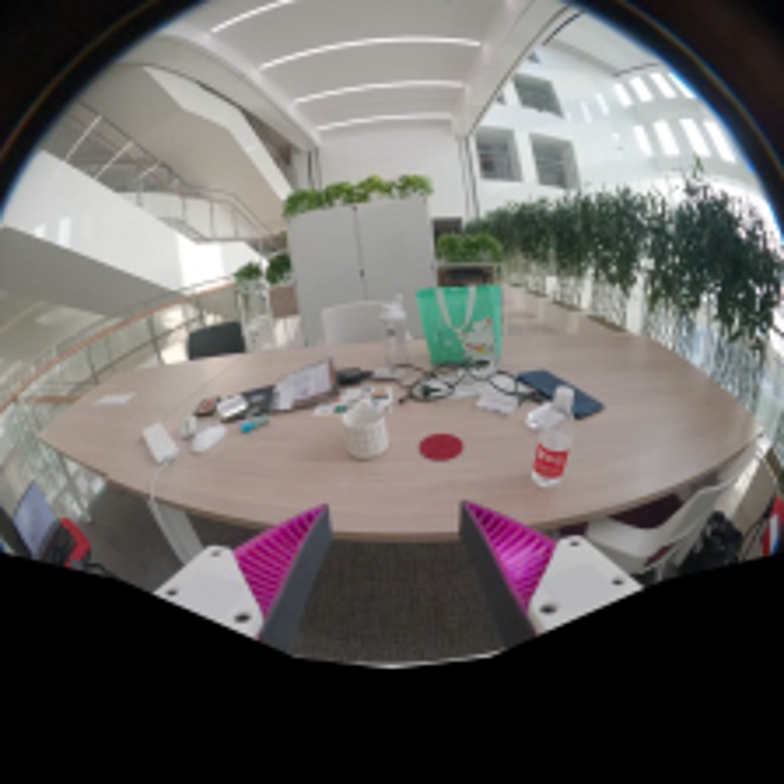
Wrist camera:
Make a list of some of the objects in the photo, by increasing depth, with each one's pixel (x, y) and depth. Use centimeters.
clear plastic bottle: [554, 446]; 43.7 cm
white woven basket: [365, 428]; 58.9 cm
red round coaster: [439, 446]; 63.4 cm
white power adapter: [162, 449]; 63.8 cm
white computer mouse: [211, 435]; 71.6 cm
dark blue notebook: [544, 383]; 81.5 cm
black cable: [421, 390]; 84.7 cm
green tote bag: [460, 323]; 94.5 cm
clear plastic bottle: [393, 320]; 95.0 cm
white chair: [358, 320]; 143.3 cm
black chair: [225, 337]; 180.4 cm
green potted plant: [372, 187]; 278.5 cm
green potted plant: [407, 187]; 279.0 cm
green potted plant: [341, 194]; 282.3 cm
green potted plant: [302, 201]; 284.6 cm
green potted plant: [278, 271]; 335.3 cm
green potted plant: [250, 285]; 336.4 cm

